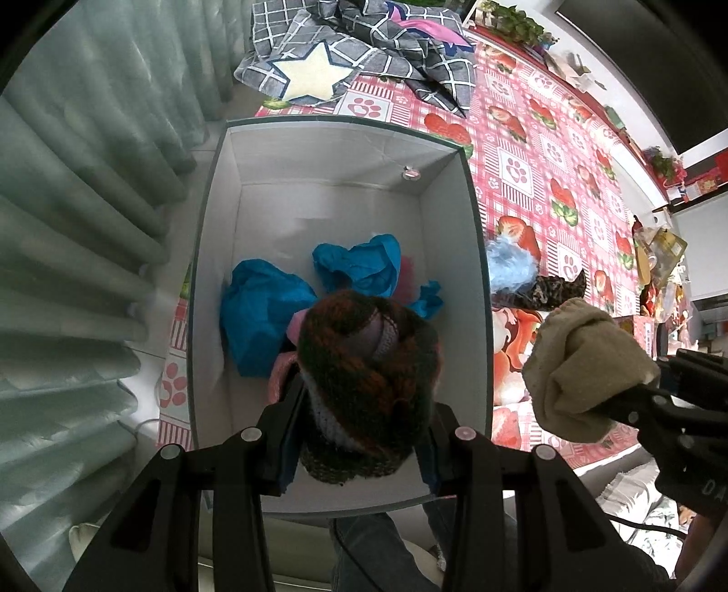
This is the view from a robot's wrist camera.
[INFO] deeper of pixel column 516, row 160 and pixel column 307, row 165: Pixel column 516, row 160.
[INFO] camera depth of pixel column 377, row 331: 10 cm.
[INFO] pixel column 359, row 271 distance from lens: 22 cm.
